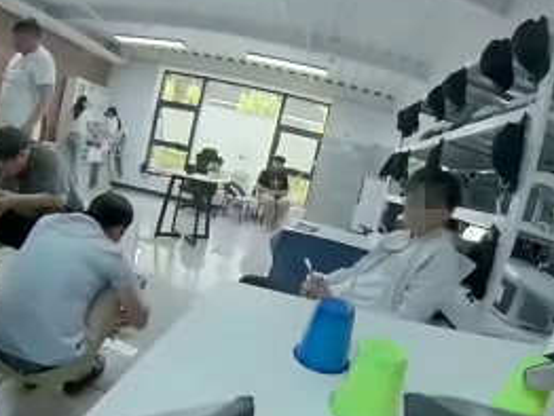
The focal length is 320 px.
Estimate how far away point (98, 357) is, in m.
1.20
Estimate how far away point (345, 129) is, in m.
4.84
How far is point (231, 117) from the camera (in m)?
4.62
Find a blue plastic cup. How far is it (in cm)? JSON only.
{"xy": [326, 345], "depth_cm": 36.1}
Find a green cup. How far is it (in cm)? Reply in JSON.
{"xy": [362, 406], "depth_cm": 27.3}
